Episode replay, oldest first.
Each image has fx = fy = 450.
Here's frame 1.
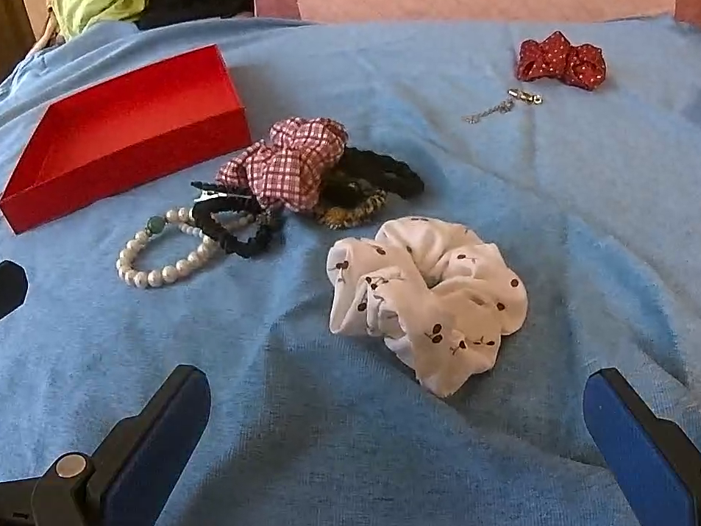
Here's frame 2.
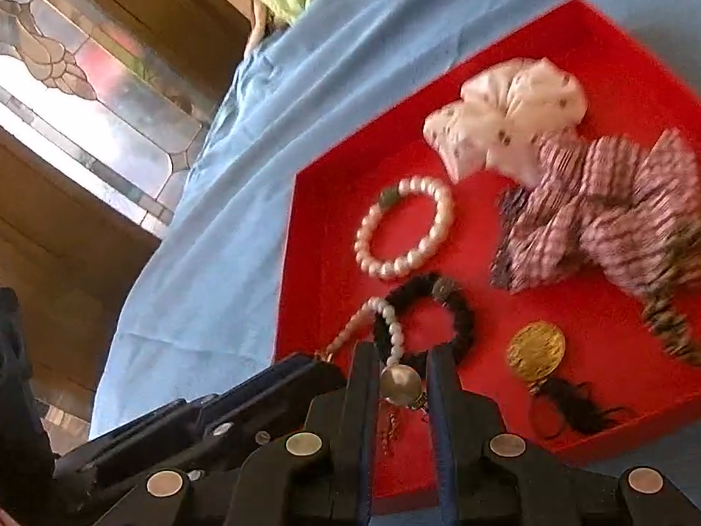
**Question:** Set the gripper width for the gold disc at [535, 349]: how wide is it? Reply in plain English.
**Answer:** 2.5 centimetres or so.

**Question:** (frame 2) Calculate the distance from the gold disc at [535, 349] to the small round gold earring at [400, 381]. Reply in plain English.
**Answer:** It's about 7.5 centimetres.

